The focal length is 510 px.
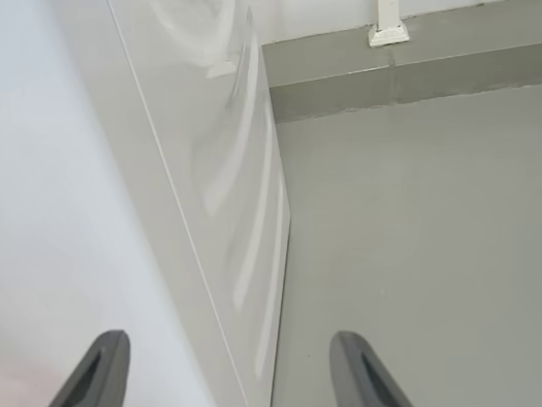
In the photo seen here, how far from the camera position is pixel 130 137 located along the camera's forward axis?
0.239 m

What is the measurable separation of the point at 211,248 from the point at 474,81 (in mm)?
768

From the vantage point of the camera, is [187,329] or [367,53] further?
[367,53]

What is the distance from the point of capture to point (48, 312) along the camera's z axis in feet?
0.894

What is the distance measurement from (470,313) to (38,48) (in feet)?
1.644

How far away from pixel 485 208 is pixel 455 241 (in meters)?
0.080

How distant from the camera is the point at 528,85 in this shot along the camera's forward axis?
96.5 cm

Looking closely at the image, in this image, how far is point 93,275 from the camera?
0.833 feet

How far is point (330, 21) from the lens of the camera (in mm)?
1115

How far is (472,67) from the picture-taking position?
37.74 inches

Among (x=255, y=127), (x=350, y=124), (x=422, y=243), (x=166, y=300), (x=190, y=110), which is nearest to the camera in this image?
(x=166, y=300)

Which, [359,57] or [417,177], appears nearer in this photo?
[417,177]

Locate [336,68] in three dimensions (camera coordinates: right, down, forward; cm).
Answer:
(11.3, -23.8, 101.1)

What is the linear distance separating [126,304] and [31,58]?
0.128 meters

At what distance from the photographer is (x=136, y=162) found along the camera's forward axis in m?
0.240

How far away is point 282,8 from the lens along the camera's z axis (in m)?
1.110

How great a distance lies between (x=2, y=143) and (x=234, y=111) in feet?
0.864

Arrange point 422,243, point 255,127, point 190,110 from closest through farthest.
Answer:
point 190,110, point 255,127, point 422,243

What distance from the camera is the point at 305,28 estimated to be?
112.6 cm

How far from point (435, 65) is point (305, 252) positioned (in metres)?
0.462

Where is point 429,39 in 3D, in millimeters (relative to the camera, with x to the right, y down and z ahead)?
(285, -291, 1041)

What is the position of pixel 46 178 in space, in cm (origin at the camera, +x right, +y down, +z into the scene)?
(-10.0, -1.2, 22.3)

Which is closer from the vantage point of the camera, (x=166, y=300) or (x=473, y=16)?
(x=166, y=300)
